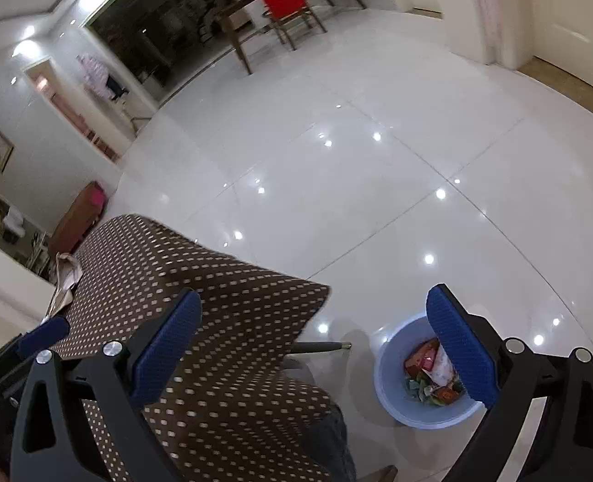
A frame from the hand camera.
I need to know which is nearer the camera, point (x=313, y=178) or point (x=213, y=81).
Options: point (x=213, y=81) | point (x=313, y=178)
point (x=313, y=178)
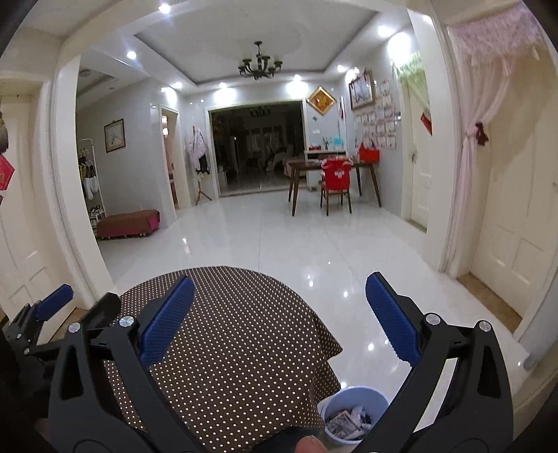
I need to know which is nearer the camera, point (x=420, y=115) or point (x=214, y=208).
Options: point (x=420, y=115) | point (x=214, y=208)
point (x=420, y=115)
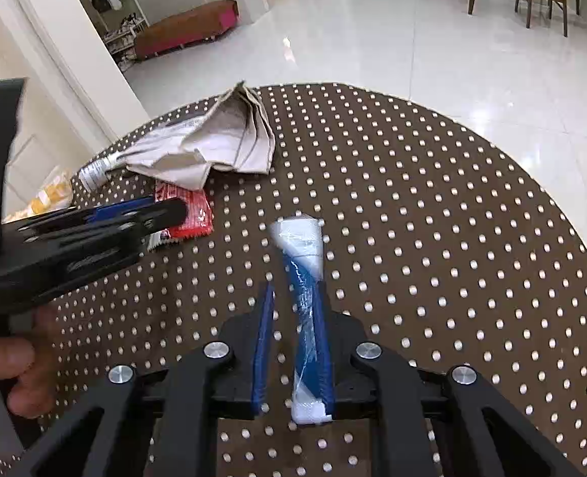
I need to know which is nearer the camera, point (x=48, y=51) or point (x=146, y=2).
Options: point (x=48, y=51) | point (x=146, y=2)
point (x=48, y=51)
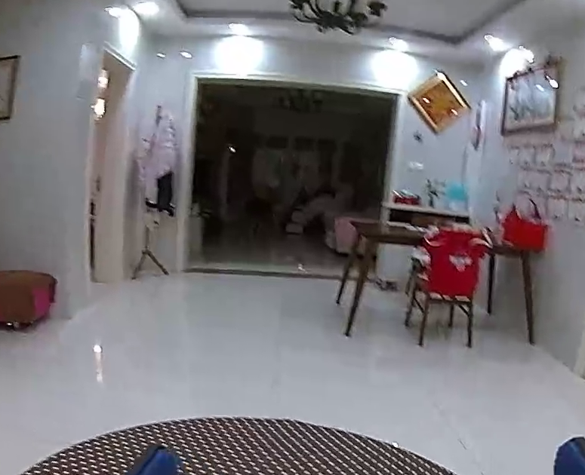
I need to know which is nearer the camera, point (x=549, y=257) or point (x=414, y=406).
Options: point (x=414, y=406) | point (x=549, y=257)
point (x=414, y=406)
